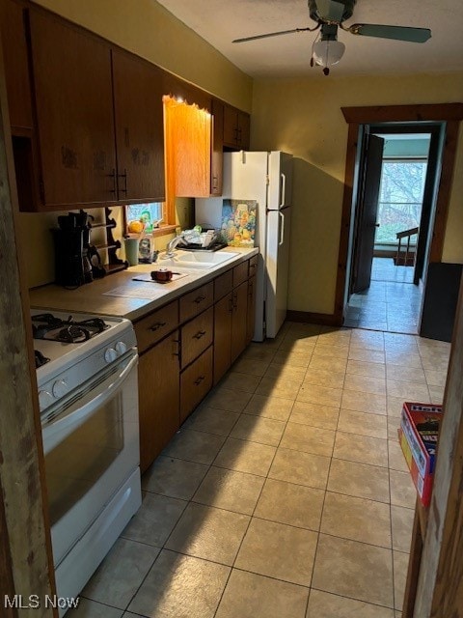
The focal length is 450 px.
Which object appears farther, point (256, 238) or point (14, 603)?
point (256, 238)

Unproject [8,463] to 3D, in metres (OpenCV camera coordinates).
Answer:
(-0.41, 0.28, 0.83)

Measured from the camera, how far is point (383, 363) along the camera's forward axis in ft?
12.6

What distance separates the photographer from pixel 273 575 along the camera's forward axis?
1.75 meters

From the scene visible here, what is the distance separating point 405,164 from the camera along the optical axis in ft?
29.0

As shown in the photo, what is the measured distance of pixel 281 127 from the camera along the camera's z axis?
14.9 feet

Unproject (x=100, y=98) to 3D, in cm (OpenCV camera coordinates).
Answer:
(-62, -100, 216)

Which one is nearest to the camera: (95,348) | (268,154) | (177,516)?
(95,348)

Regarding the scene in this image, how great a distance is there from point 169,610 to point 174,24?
3092 mm

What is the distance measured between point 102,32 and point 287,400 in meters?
2.42

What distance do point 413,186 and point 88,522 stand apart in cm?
899

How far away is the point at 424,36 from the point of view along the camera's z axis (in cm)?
234

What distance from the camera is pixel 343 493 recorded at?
2.23 m

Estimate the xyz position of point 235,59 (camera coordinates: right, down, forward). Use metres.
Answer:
(0.04, -2.08, 3.77)

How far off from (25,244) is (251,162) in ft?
7.39

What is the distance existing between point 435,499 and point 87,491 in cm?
120

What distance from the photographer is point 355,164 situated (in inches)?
174

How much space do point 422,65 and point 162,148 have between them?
2518 mm

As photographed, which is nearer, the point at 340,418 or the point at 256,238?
the point at 340,418

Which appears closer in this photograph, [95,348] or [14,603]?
[14,603]

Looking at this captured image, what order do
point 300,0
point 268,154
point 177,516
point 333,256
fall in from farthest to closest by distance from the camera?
point 333,256 > point 268,154 > point 300,0 > point 177,516

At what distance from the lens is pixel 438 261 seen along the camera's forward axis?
4.29m

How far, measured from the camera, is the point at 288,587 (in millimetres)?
1706
